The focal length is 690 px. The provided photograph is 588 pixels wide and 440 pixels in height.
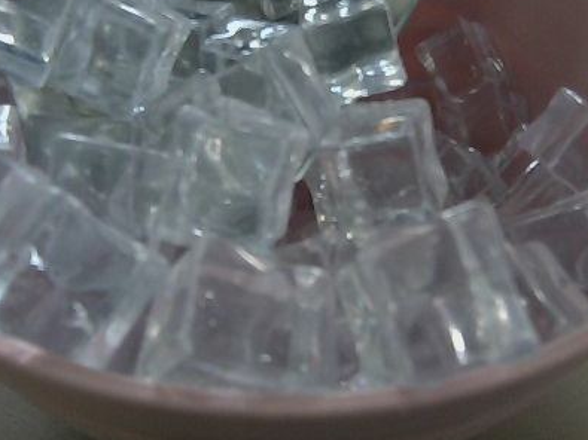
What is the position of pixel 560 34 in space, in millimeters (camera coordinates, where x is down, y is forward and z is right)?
(-58, 208, 83)

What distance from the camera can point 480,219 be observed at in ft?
0.466

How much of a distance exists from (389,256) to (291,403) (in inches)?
1.80

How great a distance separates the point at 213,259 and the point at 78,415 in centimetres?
3.6

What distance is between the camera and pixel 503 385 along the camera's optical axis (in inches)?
4.17

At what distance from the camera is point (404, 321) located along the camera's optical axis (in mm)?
134

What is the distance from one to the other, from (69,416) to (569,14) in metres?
0.175

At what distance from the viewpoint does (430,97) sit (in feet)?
0.769

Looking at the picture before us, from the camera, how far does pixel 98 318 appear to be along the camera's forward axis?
0.140 m

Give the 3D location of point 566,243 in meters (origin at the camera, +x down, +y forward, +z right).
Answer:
(0.006, 0.166, 0.066)

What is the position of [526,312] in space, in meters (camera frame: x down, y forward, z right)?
(0.018, 0.136, 0.046)

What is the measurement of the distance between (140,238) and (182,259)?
0.015 meters

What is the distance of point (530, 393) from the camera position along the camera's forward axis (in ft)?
0.390

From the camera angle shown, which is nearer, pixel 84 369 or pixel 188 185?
pixel 84 369

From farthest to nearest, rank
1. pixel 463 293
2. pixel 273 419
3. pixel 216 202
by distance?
pixel 216 202 → pixel 463 293 → pixel 273 419

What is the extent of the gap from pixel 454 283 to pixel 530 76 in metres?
0.112

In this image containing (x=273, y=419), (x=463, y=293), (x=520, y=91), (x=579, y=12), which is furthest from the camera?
(x=520, y=91)

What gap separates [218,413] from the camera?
0.339 feet

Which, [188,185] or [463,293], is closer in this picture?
[463,293]

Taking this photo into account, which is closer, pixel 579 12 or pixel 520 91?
pixel 579 12

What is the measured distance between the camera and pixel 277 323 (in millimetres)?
134

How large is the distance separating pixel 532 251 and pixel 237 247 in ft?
0.220

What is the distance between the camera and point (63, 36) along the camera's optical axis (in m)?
0.166
